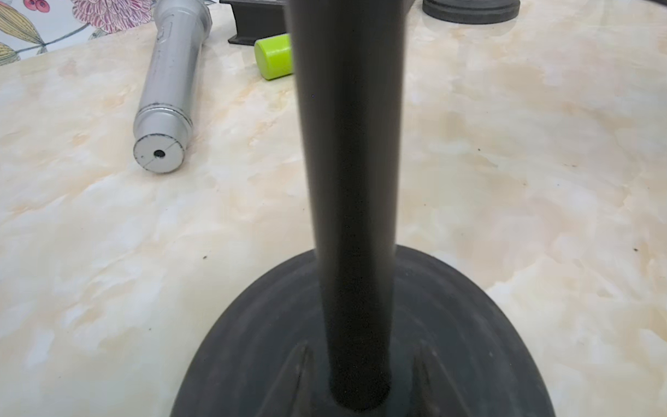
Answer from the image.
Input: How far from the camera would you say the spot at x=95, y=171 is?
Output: 231 mm.
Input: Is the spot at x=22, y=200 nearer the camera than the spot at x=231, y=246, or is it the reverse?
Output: The spot at x=231, y=246.
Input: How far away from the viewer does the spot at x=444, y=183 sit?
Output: 199 mm.
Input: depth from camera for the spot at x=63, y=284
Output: 174 mm.
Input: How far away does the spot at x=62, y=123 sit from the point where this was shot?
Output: 274 mm.
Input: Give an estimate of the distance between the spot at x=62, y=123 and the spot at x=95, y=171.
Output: 76 mm.
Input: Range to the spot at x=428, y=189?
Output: 197 mm.
